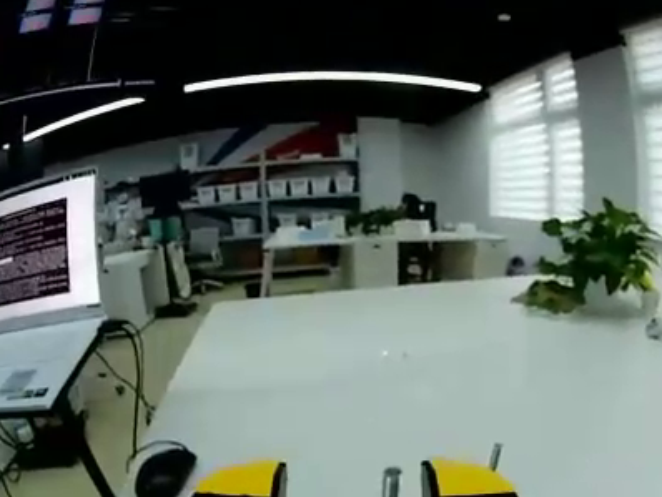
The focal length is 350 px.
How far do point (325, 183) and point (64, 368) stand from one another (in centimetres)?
515.6

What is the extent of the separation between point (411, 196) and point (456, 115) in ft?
6.30

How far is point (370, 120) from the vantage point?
5425mm

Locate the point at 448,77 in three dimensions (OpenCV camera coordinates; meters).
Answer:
(1.434, -2.244, 3.947)

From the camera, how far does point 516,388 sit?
1.711 feet

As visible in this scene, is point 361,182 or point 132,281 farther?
point 361,182

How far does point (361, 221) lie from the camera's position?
3.64m

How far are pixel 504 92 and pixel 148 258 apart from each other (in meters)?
4.60

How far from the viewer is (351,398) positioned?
548 mm

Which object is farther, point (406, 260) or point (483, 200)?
point (483, 200)

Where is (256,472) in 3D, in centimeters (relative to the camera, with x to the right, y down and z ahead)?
(-2.3, 6.4, 8.5)

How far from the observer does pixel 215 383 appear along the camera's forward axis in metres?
0.62

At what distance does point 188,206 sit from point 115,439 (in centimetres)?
420.1

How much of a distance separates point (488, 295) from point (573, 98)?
2.73m

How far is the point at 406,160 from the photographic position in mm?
5574

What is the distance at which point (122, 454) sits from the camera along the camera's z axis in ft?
4.33

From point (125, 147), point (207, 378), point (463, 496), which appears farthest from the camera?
point (125, 147)

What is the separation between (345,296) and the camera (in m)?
1.21

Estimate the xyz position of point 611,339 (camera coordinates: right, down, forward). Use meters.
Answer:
(0.715, 0.200, 0.664)

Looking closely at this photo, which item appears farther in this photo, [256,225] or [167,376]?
[256,225]

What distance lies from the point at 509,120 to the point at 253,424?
431.8cm

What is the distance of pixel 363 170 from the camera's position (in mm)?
5421

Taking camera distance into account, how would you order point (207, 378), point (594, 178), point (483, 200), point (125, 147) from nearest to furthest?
point (207, 378), point (594, 178), point (483, 200), point (125, 147)
